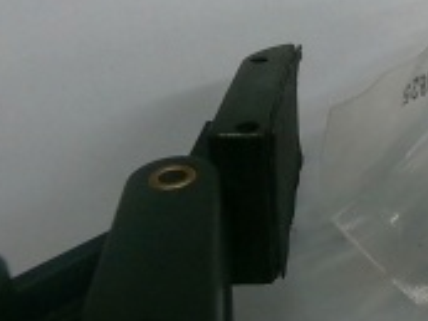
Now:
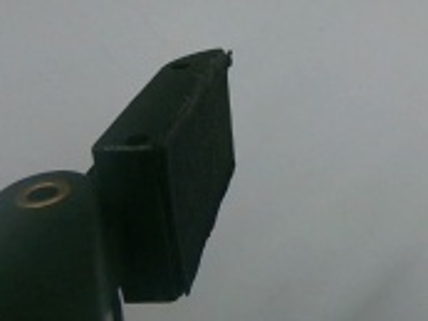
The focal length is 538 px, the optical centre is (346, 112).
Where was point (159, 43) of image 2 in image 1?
out of view
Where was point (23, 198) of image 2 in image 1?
on the gripper
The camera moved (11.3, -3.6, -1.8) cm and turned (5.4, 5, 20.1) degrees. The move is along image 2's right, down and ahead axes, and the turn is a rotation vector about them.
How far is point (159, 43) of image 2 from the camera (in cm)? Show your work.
Match in image 1: out of view, so can't triangulate
Estimated depth ≈ 20.6 cm
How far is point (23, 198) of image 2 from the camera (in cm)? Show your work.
Match in image 1: it moves with the camera, so can't triangulate
Estimated depth ≈ 7.2 cm
